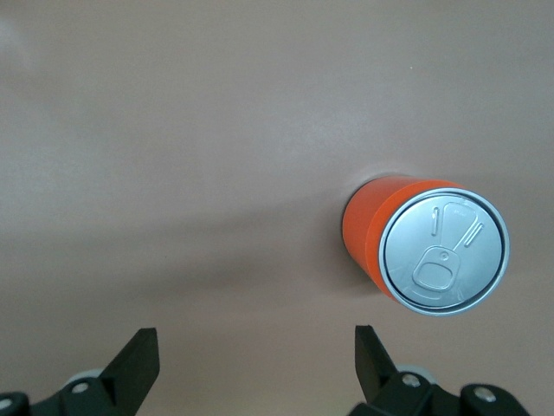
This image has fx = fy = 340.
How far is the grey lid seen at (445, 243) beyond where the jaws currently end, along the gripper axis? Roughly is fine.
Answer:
The forward distance from the fingertips along the gripper's axis to the grey lid seen at (445, 243) is 25 centimetres.
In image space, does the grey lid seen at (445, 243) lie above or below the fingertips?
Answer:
The grey lid seen at (445, 243) appears above the fingertips in the picture.
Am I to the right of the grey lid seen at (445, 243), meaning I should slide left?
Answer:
Nope.
